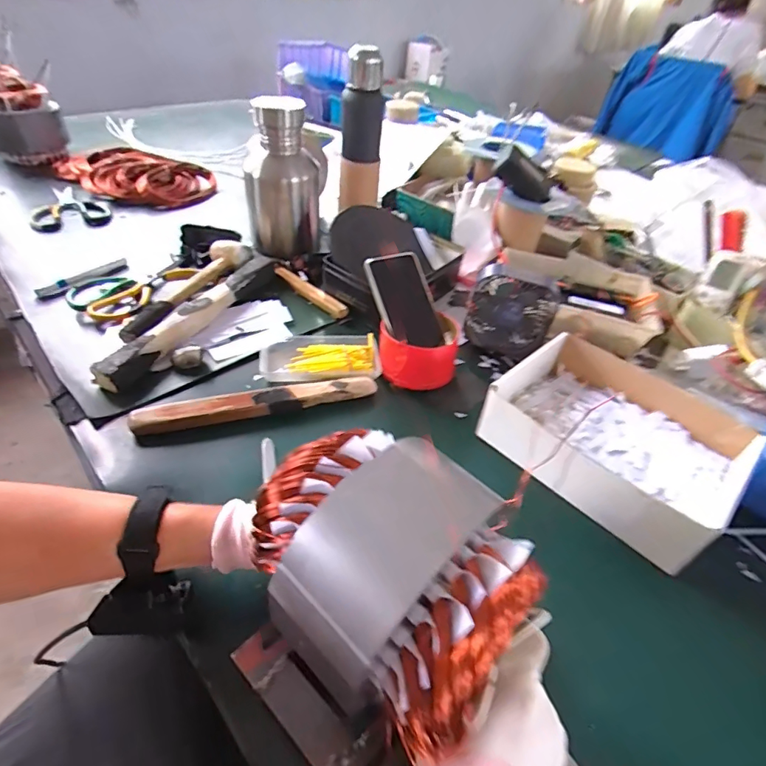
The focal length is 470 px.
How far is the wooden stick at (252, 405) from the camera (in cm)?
55.4
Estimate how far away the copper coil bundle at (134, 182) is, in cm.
99.6
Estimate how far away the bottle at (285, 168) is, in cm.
75.8
